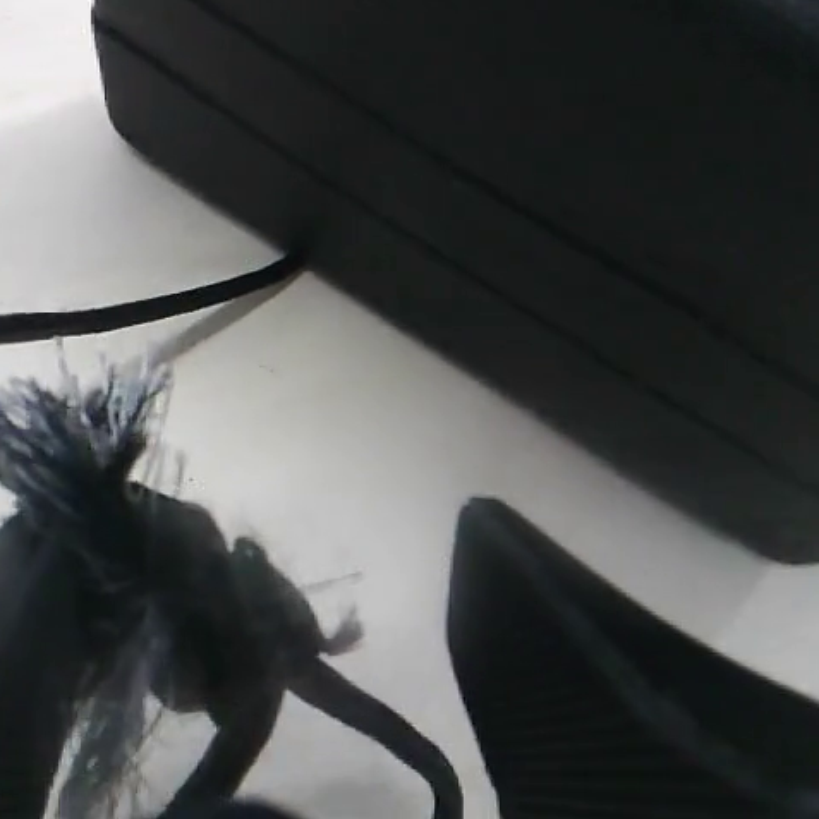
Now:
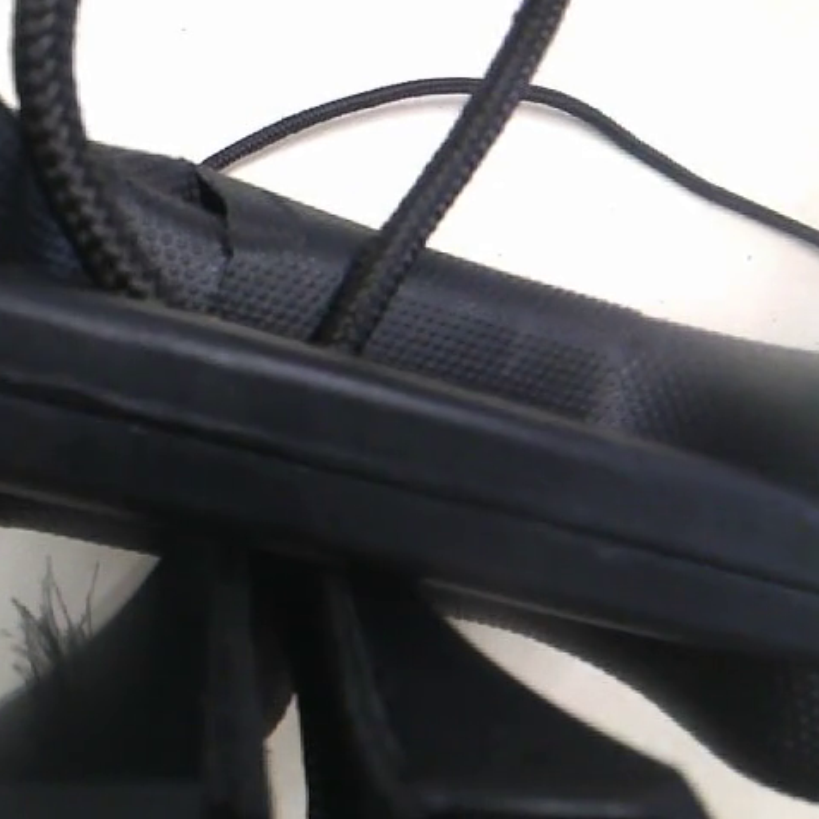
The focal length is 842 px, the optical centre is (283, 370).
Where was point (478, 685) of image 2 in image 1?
on the gripper
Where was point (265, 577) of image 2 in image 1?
on the gripper
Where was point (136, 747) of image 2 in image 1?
on the gripper
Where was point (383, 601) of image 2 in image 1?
on the gripper
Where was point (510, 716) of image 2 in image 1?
on the gripper
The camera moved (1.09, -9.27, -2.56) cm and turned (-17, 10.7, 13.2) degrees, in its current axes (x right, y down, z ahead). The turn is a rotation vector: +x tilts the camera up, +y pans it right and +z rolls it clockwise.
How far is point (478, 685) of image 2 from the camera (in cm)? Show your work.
Match in image 1: it moves with the camera, so can't triangulate
Estimated depth ≈ 7.0 cm
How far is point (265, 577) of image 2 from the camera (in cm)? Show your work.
Match in image 1: it moves with the camera, so can't triangulate
Estimated depth ≈ 9.5 cm
